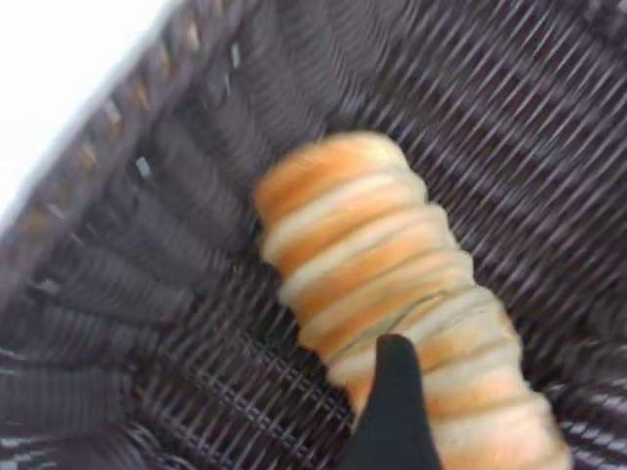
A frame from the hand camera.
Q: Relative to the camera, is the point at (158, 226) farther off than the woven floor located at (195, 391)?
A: no
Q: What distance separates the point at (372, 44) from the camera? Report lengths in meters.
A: That's 0.325m.
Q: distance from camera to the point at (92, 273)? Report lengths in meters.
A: Roughly 0.255m from the viewpoint.
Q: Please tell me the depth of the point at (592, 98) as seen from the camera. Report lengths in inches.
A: Looks like 13.1in.
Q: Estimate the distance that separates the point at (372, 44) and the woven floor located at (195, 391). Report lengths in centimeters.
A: Around 20.7cm, point to point.
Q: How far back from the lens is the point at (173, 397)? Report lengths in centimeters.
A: The point at (173, 397) sits about 30.5cm away.
